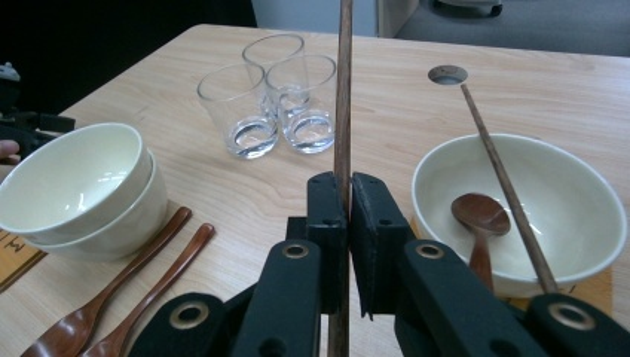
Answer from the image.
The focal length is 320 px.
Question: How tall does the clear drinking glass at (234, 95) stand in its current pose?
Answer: 8 centimeters

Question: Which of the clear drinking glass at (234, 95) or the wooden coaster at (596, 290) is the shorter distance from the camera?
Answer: the wooden coaster

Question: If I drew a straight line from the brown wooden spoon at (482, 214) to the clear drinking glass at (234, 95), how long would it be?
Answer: 29 centimeters

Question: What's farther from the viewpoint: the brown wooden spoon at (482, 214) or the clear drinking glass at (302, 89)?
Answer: the clear drinking glass

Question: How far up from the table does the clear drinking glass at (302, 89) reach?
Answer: 8 centimeters

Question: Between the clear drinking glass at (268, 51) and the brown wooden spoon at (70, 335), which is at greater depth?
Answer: the clear drinking glass

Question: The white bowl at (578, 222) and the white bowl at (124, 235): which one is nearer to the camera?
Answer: the white bowl at (578, 222)

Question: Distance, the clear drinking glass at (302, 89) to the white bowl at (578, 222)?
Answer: 28 centimeters

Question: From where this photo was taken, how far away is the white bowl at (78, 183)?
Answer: 31 centimeters

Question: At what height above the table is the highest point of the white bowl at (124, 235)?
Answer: 6 centimeters

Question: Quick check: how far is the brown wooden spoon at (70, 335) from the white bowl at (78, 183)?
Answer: 14 centimeters

